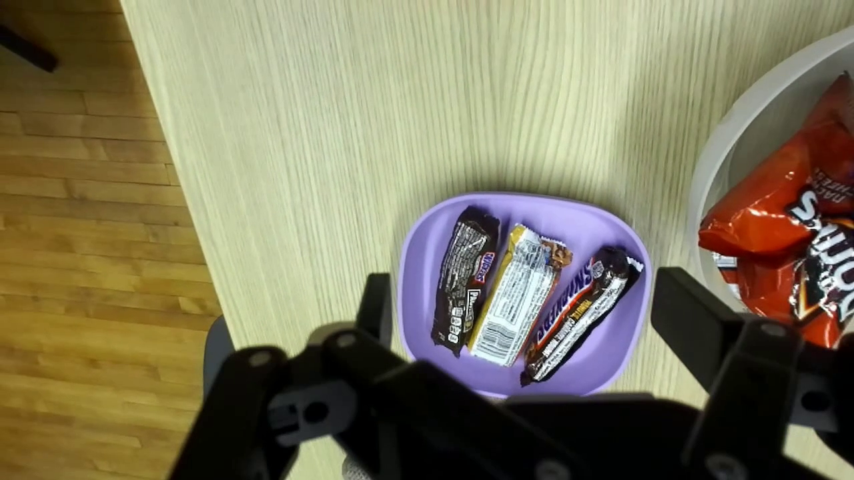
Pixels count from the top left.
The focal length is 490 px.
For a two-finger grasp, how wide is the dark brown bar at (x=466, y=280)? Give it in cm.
around 3.7 centimetres
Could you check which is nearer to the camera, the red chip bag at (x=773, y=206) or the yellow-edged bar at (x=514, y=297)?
the red chip bag
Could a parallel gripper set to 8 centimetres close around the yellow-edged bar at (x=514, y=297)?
yep
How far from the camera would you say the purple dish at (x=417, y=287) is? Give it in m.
around 0.404 metres
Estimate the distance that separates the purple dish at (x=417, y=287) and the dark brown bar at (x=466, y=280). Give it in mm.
around 50 millimetres
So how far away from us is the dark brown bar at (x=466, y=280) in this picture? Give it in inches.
around 14.7 inches
